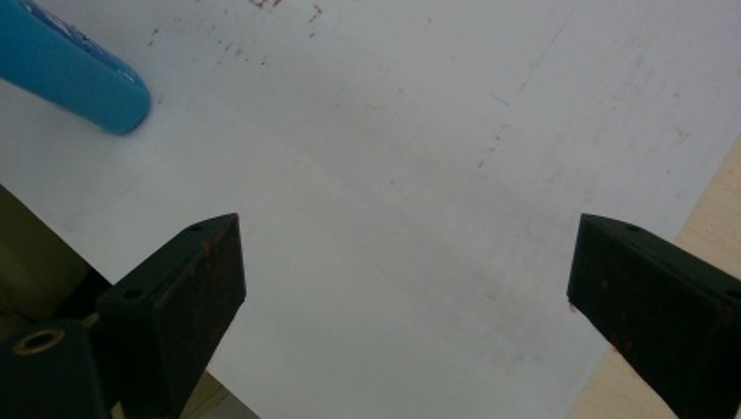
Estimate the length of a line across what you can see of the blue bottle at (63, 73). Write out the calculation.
Physical size ~ 5.0 cm
Edge pixels: (47, 100), (86, 38)
Size in the image = sqrt((86 - 47)**2 + (100 - 38)**2) = 73 px
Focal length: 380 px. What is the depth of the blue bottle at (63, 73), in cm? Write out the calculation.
Depth = focal length * physical size / size in the image = 380 * 5.0 / 73 = 26.0 cm
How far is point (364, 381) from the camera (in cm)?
24.0
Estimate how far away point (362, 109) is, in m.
0.280
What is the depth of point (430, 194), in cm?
26.0
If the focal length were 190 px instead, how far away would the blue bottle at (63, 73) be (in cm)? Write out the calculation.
Depth = focal length * physical size / size in the image = 190 * 5.0 / 73 = 13.0 cm
